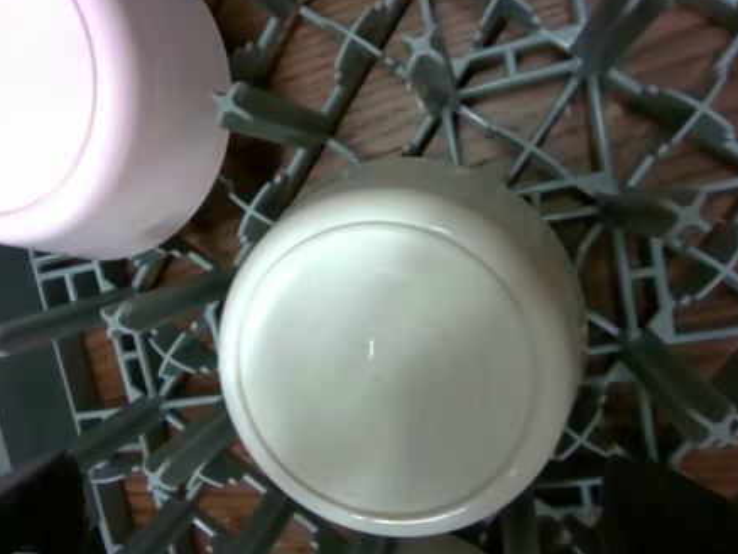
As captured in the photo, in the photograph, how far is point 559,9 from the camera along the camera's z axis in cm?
19.8

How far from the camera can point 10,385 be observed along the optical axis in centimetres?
23.1

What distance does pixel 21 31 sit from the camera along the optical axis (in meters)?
0.149

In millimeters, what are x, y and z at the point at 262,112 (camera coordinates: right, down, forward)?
(-30, -47, 154)

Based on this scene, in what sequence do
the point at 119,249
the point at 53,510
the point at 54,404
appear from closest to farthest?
the point at 53,510
the point at 119,249
the point at 54,404

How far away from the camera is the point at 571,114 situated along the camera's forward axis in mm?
205

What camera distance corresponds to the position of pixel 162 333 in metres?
0.235

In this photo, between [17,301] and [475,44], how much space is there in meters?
0.225

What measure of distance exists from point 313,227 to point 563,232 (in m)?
0.112

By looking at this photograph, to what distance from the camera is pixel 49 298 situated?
25.6cm

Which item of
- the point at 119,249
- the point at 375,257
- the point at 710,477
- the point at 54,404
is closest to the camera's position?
the point at 375,257

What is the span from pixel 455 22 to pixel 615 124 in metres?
0.070

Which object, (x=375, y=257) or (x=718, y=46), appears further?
(x=718, y=46)

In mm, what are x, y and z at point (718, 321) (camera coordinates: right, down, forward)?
(129, 17, 207)

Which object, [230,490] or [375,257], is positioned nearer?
[375,257]

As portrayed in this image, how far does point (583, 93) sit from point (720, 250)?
72 mm

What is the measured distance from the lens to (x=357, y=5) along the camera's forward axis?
21.7 centimetres

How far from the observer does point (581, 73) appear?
0.638 feet

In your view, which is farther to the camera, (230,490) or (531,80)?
(230,490)

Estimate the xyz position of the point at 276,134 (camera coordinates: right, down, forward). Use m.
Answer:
(-0.030, -0.045, 0.173)

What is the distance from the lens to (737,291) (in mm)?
199

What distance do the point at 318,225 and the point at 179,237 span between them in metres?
0.119

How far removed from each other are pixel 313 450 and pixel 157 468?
0.175ft
